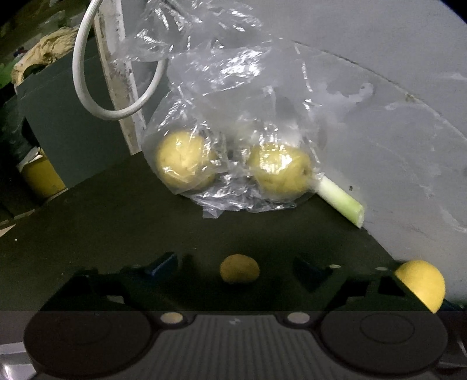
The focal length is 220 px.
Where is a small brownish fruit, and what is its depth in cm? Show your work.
Position in the image: (239, 269)
Endpoints: (219, 269), (259, 268)
Apparent span = sqrt((259 - 219)^2 + (269 - 268)^2) = 40 px
Physical span: about 3.0 cm
Depth = focal length * physical span / apparent span = 220 * 3.0 / 40 = 16.5 cm
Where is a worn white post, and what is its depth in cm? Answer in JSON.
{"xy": [119, 75], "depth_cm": 37.5}
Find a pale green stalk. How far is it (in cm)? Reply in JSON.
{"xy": [339, 200], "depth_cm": 20.1}
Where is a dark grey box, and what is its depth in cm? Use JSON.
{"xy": [73, 125], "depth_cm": 64.9}
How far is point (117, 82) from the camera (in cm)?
38.4
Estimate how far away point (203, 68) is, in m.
0.13
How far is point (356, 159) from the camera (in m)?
0.18
